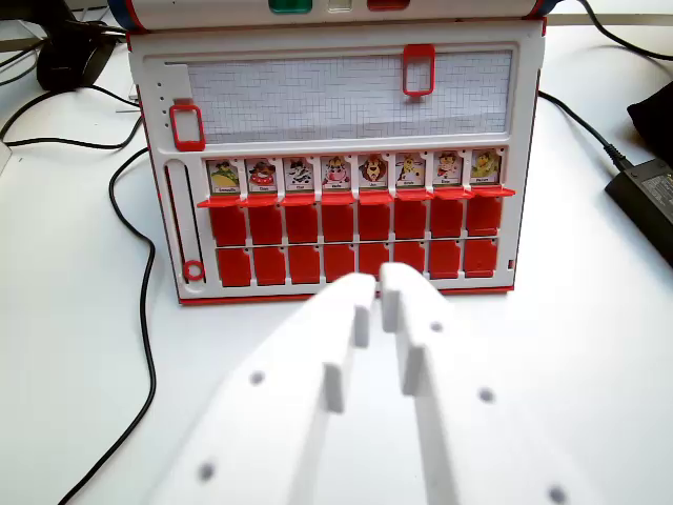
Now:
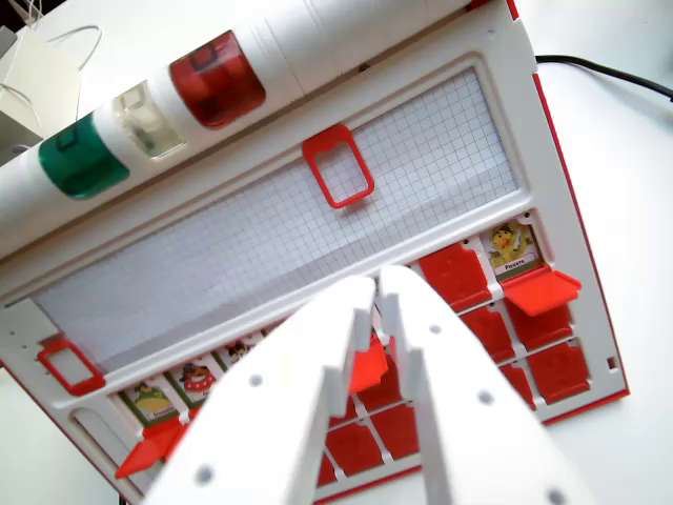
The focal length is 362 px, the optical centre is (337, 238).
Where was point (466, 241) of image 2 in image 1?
[464, 150]
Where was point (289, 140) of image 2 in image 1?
[400, 40]
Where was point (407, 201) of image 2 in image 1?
[444, 110]
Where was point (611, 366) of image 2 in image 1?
[509, 266]
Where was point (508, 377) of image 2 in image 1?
[451, 249]
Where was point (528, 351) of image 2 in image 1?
[467, 236]
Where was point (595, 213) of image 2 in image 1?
[532, 194]
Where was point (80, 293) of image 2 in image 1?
[222, 77]
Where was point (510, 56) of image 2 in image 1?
[532, 52]
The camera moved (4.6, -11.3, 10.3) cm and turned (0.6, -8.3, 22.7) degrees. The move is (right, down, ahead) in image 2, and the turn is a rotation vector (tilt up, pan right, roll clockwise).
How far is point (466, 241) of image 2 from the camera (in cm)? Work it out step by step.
Same point in image 1: (464, 150)
Lens distortion: small
With the camera's turn undone = (464, 150) rotated by (-0.6, 8.3, -22.7) degrees = (478, 94)
Shift in y = 94 - 241 = -147 px
Pixels from centre = 94 - 238 = -144 px
Depth = (focal length · move down - pixels from centre · move ahead) / shift = (362 · (-11.3) - (-144) · 10.3) / (-147) = (-4090.6 - (-1483.2)) / (-147) = -2607.4 / (-147) = 17.7 cm
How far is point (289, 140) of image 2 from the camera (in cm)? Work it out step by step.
Same point in image 1: (400, 40)
Lens distortion: small
With the camera's turn undone = (400, 40) rotated by (-0.6, 8.3, -22.7) degrees = (371, 22)
Shift in y = 22 - 140 = -118 px
Pixels from centre = 22 - 238 = -216 px
Depth = (focal length · move down - pixels from centre · move ahead) / shift = (362 · (-11.3) - (-216) · 10.3) / (-118) = (-4090.6 - (-2224.8)) / (-118) = -1865.8 / (-118) = 15.8 cm
